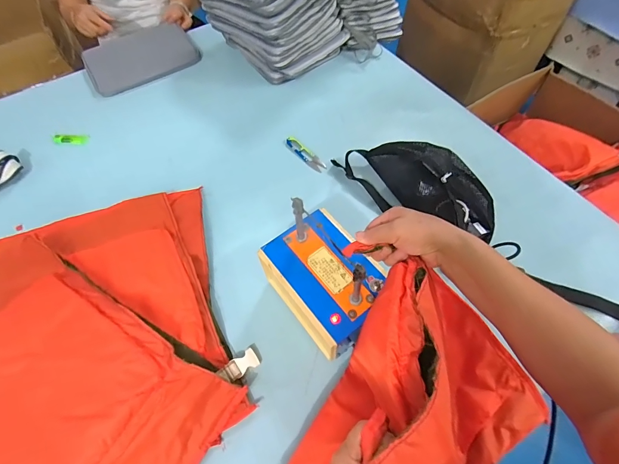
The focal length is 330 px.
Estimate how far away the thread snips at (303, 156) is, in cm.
73.2
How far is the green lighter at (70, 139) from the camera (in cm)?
79.0
